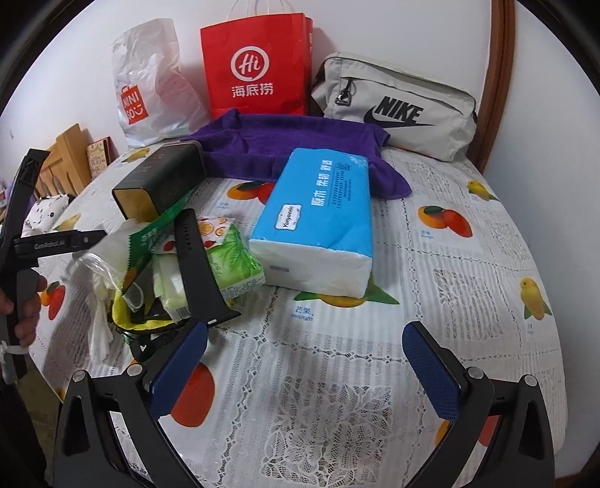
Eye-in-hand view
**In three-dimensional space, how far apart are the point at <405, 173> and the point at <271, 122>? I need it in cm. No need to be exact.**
29

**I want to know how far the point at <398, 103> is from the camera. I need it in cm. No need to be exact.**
34

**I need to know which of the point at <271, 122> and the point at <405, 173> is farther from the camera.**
point at <271, 122>

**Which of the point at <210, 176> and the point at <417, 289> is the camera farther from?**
point at <210, 176>

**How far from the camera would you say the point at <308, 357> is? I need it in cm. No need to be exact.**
15

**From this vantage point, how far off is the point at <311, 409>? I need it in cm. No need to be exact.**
13

